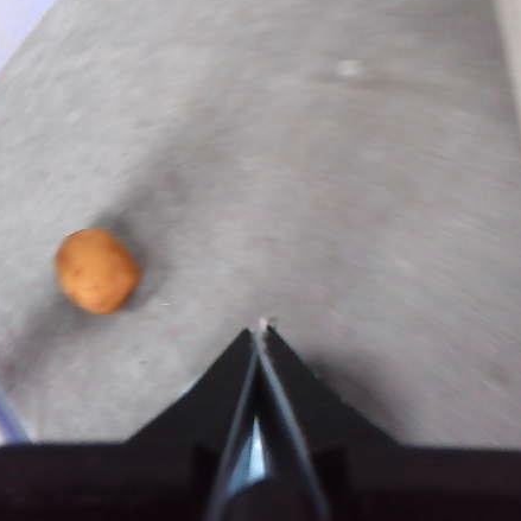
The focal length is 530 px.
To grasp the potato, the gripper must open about 73 millimetres.
